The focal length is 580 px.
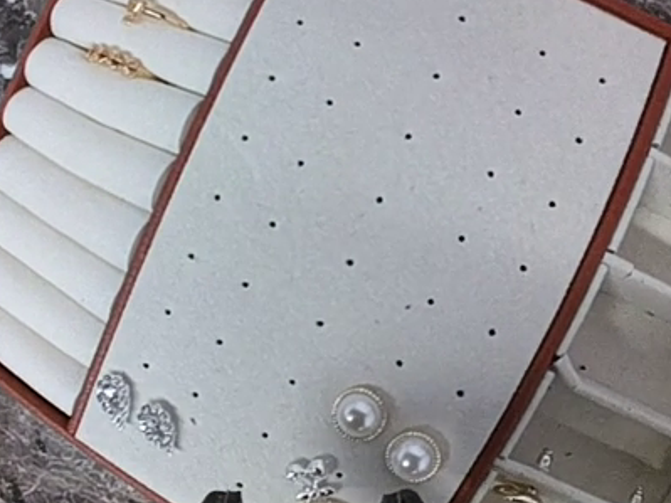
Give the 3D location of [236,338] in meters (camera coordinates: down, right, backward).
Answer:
(0.019, -0.022, -0.126)

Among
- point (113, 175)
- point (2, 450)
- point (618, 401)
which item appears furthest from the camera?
point (2, 450)

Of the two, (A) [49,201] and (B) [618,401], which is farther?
(A) [49,201]

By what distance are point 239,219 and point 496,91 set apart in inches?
2.43

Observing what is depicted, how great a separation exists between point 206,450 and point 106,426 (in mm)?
27

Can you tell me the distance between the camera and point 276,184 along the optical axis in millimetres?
123

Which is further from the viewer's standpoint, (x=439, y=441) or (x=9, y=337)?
(x=9, y=337)

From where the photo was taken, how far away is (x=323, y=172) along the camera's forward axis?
0.121 m

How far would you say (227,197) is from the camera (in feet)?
0.412

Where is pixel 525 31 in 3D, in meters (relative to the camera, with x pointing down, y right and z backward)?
(-0.046, 0.041, -0.113)

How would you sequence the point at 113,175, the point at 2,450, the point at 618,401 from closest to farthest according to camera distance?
the point at 618,401, the point at 113,175, the point at 2,450

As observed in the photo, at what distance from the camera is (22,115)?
5.40 inches

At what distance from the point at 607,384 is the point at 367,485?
2.46 inches

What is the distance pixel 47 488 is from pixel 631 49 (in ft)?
0.681

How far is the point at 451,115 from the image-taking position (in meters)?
0.116

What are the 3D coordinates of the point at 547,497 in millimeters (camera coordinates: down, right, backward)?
(57, 49, -120)

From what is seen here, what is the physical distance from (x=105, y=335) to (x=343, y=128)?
0.075 meters

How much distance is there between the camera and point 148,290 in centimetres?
13.0

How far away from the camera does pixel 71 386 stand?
5.36 inches

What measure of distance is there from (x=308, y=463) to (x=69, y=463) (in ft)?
0.294

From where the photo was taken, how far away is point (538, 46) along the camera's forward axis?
0.368 ft

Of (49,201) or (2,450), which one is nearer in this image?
(49,201)

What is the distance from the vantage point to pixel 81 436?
5.23 inches
